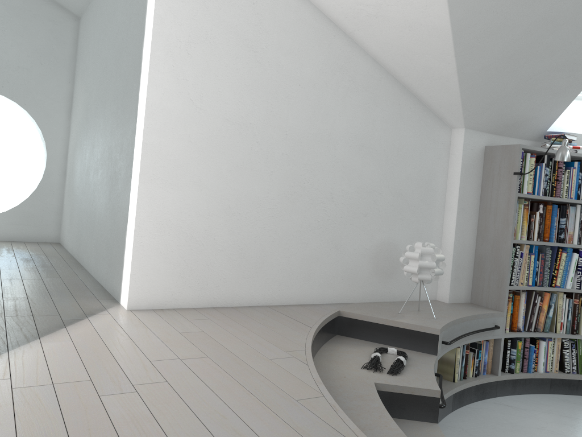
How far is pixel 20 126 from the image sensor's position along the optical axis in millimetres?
9089

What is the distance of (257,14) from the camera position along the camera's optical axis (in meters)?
3.33

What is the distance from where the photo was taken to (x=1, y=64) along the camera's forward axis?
5.48 meters

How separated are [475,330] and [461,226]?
36.1 inches

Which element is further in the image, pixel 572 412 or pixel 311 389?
pixel 572 412

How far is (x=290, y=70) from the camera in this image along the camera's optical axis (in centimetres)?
348

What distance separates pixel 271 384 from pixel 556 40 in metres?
3.02

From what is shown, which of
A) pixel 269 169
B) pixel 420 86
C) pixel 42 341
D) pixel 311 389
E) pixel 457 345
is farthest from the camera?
pixel 420 86

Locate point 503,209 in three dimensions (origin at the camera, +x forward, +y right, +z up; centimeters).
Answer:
(415, 175, -5)

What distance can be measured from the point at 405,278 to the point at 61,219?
158 inches

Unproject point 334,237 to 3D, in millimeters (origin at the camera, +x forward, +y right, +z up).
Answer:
(3748, 324, -254)

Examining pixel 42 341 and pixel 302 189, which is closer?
pixel 42 341

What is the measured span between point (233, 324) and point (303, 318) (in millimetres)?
504

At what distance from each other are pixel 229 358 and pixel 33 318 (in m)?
1.14

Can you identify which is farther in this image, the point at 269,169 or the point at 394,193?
the point at 394,193

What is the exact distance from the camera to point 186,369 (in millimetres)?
2093

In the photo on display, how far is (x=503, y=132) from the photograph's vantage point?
441 cm

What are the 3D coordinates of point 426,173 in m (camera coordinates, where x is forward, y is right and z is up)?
(4.20, 1.13, 0.25)

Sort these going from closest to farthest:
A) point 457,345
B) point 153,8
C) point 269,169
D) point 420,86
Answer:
point 153,8 < point 269,169 < point 457,345 < point 420,86

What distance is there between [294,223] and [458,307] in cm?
160

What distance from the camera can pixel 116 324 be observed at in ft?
8.78

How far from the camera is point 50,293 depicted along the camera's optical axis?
3.25 metres

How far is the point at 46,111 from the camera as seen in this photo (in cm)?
573
